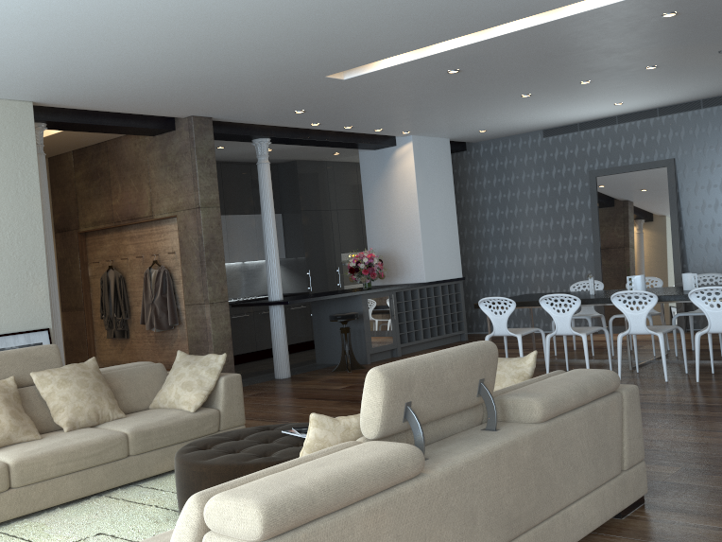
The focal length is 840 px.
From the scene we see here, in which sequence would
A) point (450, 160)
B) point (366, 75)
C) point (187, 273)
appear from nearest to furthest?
point (366, 75) → point (187, 273) → point (450, 160)

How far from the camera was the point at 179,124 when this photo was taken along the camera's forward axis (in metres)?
8.85

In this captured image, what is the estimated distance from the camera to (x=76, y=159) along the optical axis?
33.4 ft

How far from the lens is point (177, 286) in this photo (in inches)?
363

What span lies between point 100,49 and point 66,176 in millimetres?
4791

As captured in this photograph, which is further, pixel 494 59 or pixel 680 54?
pixel 680 54

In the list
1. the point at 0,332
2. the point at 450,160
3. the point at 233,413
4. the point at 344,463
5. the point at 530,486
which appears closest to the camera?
the point at 344,463

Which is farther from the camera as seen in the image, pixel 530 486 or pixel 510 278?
pixel 510 278

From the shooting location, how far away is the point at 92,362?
19.3ft

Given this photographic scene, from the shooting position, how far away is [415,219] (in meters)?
11.7

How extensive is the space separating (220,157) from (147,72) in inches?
212

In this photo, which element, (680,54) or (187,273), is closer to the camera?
(680,54)

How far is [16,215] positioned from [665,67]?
6.45 m

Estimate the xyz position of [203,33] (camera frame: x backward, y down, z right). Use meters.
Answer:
(-5.77, -1.65, -1.09)

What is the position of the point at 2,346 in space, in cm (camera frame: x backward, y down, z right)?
(-698, 63, -300)

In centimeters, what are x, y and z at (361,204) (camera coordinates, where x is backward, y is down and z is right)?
(-1426, -113, 1)

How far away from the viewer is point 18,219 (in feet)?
23.6

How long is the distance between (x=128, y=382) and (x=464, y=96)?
4958 mm

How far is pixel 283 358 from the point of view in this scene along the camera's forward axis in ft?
33.1

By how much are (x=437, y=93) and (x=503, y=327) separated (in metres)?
2.53

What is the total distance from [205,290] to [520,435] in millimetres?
5882

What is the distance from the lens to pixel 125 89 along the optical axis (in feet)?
23.7

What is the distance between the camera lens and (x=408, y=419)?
10.1ft
